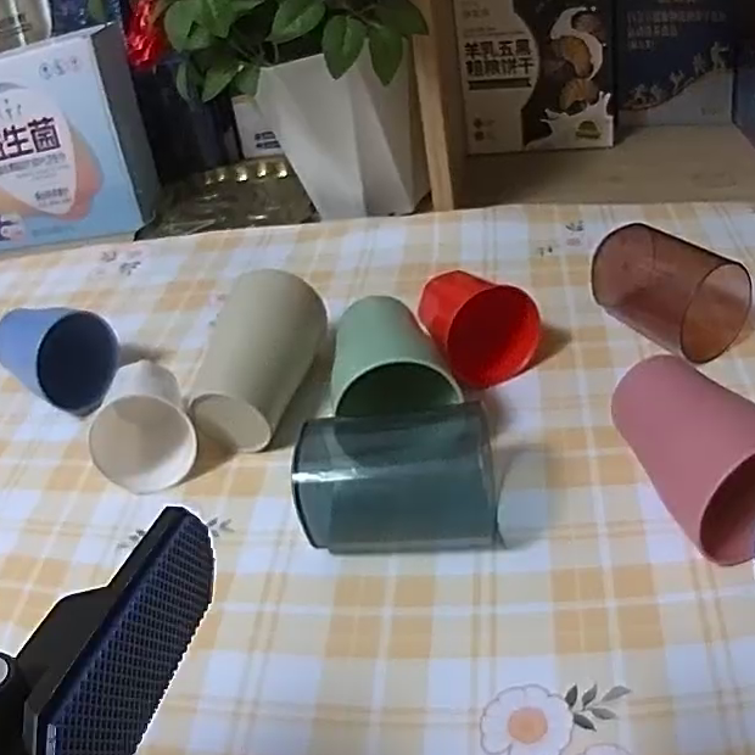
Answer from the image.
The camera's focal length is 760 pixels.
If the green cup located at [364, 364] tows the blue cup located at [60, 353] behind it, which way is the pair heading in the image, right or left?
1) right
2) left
1) right
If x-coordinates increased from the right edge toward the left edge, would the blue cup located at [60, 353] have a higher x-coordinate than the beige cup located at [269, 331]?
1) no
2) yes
2) yes
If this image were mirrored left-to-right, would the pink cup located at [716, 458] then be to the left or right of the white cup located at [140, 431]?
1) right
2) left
2) left
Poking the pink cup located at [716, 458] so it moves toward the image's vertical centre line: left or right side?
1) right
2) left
1) right
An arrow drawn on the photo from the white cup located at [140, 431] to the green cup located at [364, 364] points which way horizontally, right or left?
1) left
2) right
2) right
